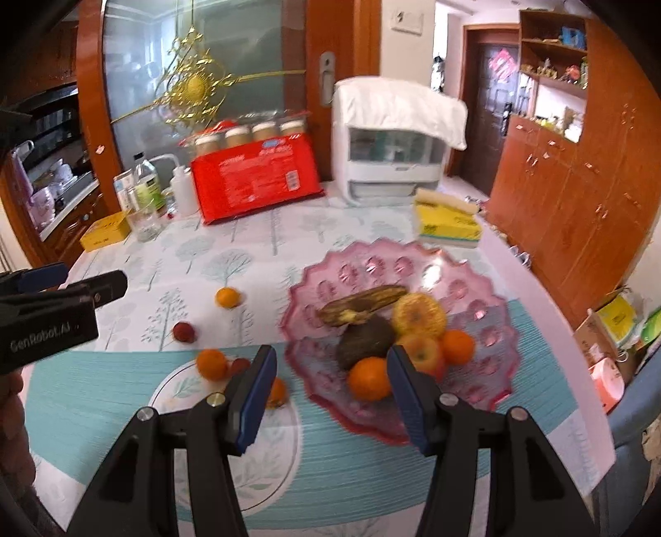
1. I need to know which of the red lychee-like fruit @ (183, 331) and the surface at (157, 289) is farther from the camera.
The surface at (157, 289)
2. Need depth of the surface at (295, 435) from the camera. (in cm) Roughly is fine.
23 cm
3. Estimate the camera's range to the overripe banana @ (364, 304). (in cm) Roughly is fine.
30 cm
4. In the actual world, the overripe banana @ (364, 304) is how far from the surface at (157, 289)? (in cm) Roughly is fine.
36 cm
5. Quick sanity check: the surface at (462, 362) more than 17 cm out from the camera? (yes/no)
Yes
